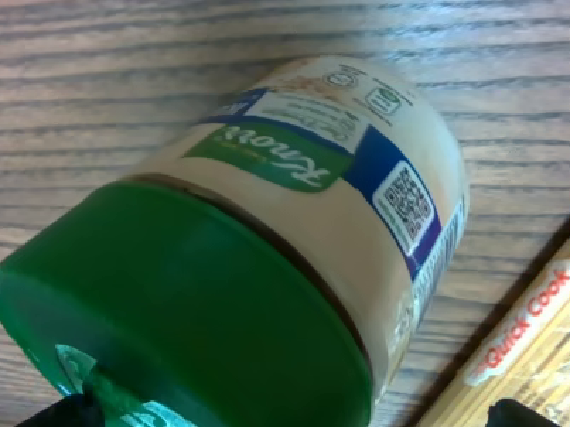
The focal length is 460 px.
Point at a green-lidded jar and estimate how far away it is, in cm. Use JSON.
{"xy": [217, 296], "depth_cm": 7.0}
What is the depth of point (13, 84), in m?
0.142
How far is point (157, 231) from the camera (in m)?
0.075
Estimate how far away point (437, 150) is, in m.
0.123
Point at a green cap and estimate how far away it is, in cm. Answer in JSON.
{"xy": [160, 311], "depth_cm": 6.7}
